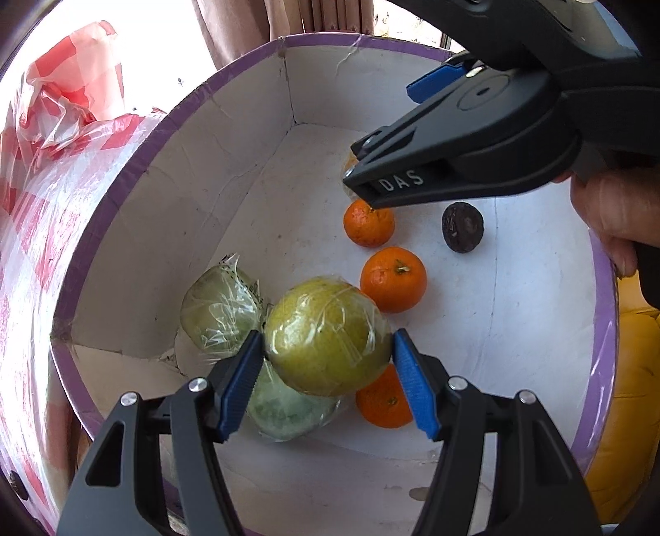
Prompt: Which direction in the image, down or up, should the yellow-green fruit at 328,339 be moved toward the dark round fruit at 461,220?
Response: up

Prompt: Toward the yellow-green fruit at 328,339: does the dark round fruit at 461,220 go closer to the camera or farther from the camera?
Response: closer

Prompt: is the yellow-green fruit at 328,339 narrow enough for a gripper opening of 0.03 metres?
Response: no

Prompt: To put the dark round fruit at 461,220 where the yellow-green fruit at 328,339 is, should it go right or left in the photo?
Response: left

